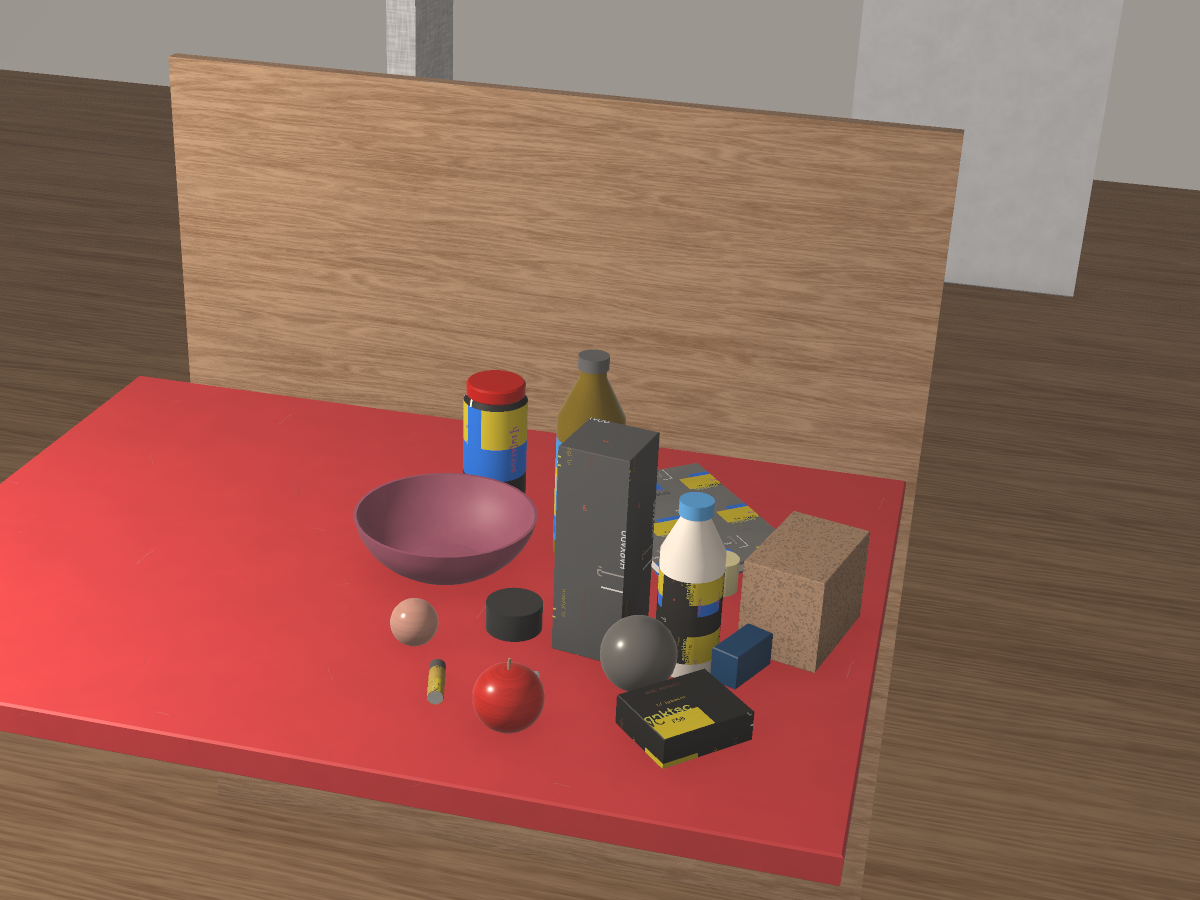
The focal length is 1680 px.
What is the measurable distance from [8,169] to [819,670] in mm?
4487

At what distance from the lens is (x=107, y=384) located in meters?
3.826

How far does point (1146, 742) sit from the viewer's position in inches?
106.40

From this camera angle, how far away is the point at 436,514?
1689mm

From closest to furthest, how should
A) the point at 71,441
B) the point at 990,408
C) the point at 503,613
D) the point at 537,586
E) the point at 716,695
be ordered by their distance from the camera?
the point at 716,695 < the point at 503,613 < the point at 537,586 < the point at 71,441 < the point at 990,408

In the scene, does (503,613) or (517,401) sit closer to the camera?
(503,613)

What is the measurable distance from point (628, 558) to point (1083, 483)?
2.342 meters

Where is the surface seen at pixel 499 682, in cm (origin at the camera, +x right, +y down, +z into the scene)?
(-8.1, 18.8, 136.2)

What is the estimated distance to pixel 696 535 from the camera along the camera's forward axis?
142.4 cm

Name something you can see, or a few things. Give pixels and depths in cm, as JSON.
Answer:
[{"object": "bowl", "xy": [445, 526], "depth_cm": 168.5}]

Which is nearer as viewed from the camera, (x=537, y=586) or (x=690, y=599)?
(x=690, y=599)

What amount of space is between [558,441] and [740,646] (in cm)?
28.6

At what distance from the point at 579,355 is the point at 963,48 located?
316.0 centimetres

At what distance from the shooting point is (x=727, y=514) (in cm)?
173.7

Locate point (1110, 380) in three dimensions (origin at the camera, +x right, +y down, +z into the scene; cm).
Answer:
(124.5, -16.9, 409.7)

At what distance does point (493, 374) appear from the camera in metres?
1.698

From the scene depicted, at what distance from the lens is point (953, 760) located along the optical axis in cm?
263.6

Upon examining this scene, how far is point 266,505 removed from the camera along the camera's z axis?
5.696ft
